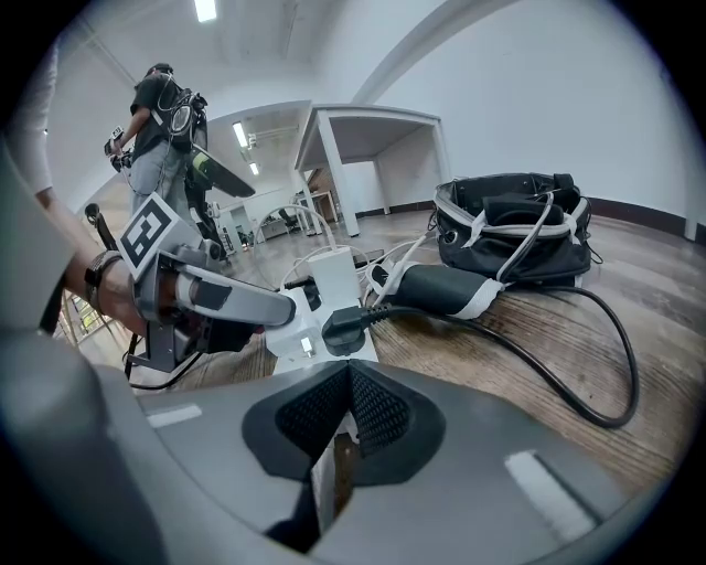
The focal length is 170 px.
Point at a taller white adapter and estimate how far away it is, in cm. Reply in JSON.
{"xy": [332, 267], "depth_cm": 19.2}
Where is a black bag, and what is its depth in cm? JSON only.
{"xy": [496, 244], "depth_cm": 16.9}
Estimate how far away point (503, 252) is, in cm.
16.4
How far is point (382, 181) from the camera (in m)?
1.882
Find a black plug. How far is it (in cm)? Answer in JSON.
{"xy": [344, 338], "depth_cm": 13.7}
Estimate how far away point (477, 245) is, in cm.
19.3
